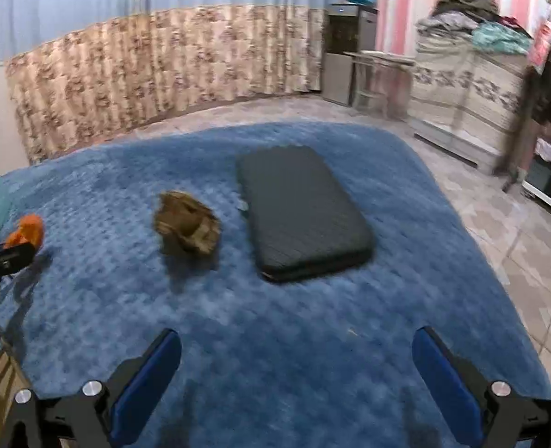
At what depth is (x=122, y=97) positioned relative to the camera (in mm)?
1869

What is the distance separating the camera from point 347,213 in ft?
0.670

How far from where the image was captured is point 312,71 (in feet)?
8.679

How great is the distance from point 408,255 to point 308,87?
9.716 feet

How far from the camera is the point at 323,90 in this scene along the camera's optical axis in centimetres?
269.7

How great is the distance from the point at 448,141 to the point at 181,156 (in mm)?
1903

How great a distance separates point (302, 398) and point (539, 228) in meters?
1.681

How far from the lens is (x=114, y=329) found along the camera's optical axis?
14.7 cm

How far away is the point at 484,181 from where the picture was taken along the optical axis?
1404 millimetres

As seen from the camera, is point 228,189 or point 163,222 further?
point 228,189

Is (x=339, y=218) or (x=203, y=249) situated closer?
(x=203, y=249)

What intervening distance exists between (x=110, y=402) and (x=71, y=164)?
0.375 meters

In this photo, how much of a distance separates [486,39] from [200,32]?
82.93 inches

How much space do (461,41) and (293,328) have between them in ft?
6.484

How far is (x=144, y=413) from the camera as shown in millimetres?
68

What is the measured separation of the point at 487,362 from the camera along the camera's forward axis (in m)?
0.117

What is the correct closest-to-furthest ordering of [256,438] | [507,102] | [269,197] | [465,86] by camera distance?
[256,438] < [269,197] < [507,102] < [465,86]

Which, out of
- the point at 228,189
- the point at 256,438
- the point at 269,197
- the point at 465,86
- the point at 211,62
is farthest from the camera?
the point at 211,62

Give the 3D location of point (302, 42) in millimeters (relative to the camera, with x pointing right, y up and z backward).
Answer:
(228, 1802, -2400)

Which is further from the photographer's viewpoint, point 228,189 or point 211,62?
point 211,62

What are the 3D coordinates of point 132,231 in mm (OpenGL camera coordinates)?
(-121, -4, -220)

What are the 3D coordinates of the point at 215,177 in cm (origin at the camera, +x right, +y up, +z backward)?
(-5.9, 4.5, -27.4)

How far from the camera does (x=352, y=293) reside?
0.535ft
